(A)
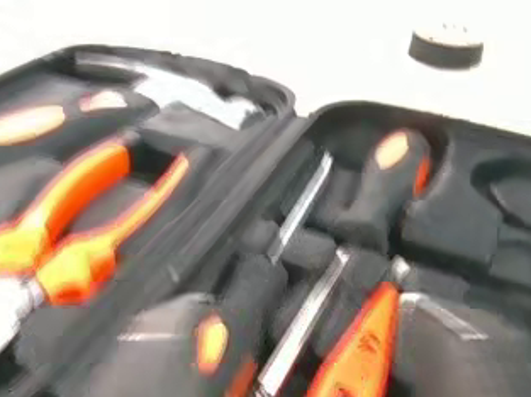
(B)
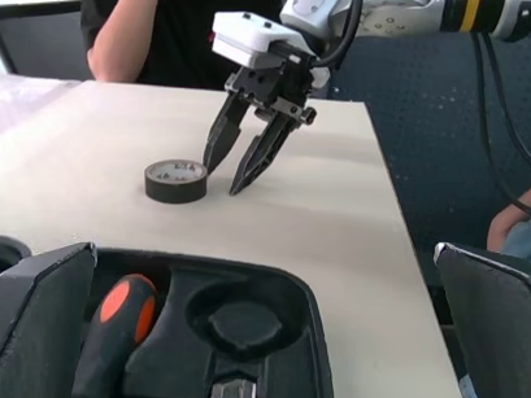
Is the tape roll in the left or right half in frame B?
left
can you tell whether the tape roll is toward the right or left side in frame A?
right
